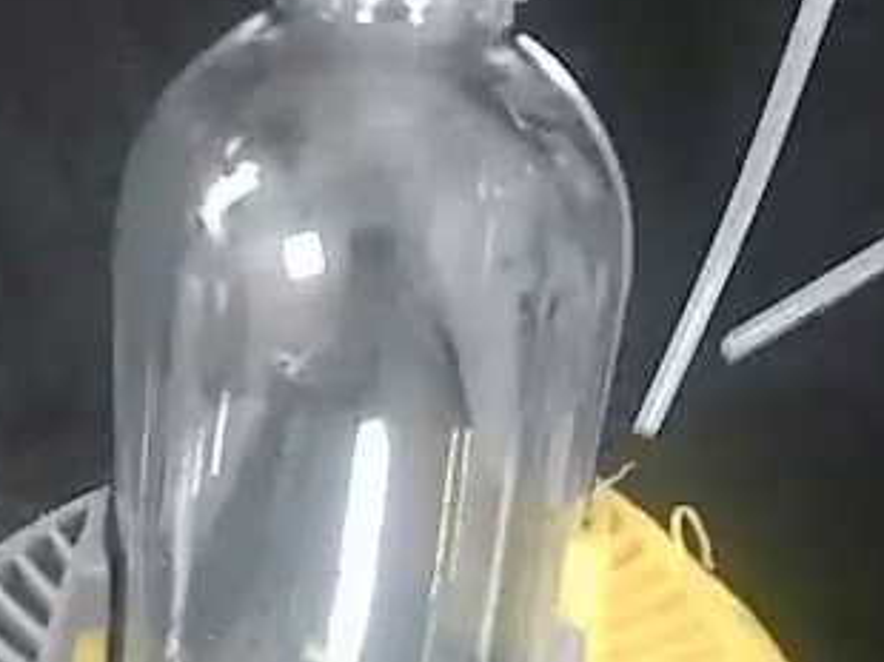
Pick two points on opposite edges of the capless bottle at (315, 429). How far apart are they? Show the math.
True span ≈ 4.6 cm
Opposite edges: (116, 423), (600, 438)
Apparent span = √((600 − 116)² + (438 − 423)²) = 484 px
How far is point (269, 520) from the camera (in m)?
0.117
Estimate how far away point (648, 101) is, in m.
0.161
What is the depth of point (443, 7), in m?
0.111
